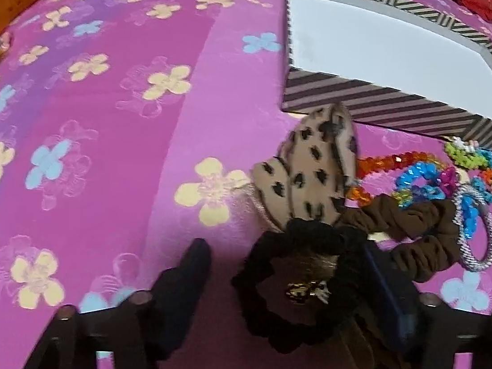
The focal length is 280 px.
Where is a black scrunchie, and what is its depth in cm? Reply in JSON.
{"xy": [323, 238], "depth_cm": 10.4}
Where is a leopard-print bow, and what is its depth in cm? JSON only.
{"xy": [305, 182], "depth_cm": 11.2}
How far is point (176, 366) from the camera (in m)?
0.097
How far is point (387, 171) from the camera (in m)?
0.171
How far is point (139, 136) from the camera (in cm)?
15.6
